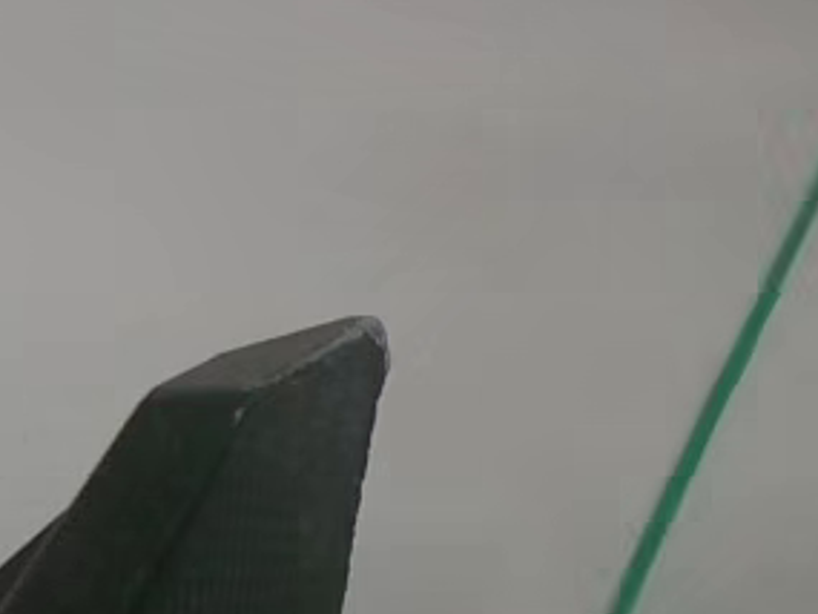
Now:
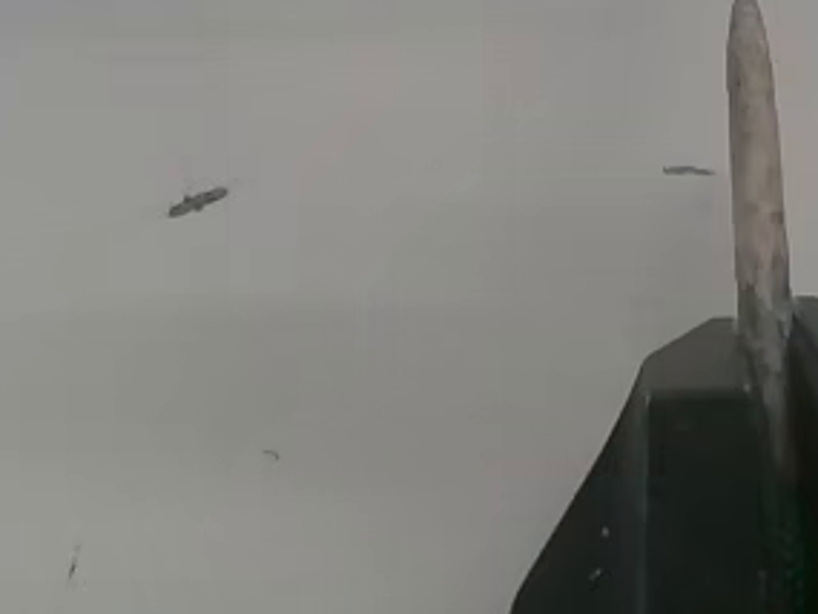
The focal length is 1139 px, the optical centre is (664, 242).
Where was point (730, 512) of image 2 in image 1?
on the gripper
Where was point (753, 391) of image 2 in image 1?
on the gripper
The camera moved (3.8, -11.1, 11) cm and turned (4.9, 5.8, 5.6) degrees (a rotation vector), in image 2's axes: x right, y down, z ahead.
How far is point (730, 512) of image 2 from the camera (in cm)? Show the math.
Same point in image 1: it moves with the camera, so can't triangulate
Depth by eye ~ 6.8 cm
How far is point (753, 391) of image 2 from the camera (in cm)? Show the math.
Same point in image 1: it moves with the camera, so can't triangulate
Depth by eye ~ 8.1 cm
